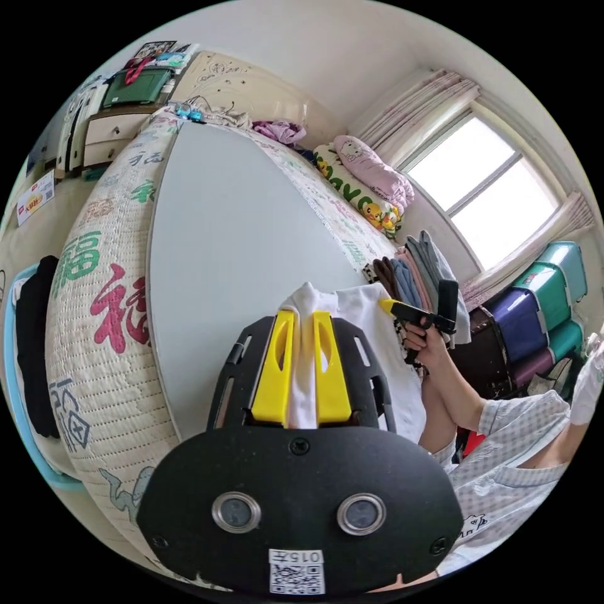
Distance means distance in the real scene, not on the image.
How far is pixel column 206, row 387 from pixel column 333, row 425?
13.6 centimeters
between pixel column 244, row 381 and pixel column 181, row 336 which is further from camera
Pixel column 181, row 336
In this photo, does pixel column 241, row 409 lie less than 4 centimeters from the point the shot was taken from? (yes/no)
No
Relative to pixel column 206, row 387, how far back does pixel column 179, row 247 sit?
5.3 centimeters
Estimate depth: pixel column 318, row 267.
36.7 centimeters
